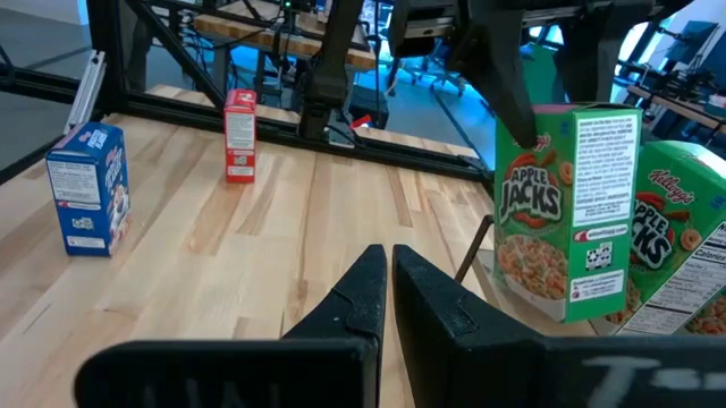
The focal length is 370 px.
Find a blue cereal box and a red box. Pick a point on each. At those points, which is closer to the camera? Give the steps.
Blue cereal box: at (86, 158), depth ≈ 33.0 cm
Red box: at (241, 129), depth ≈ 52.0 cm
Comparison: 33.0 < 52.0
Closer: blue cereal box
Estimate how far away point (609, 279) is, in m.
0.210
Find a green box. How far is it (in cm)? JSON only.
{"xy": [563, 180], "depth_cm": 19.9}
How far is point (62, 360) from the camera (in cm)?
29.9
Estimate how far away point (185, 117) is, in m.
0.686
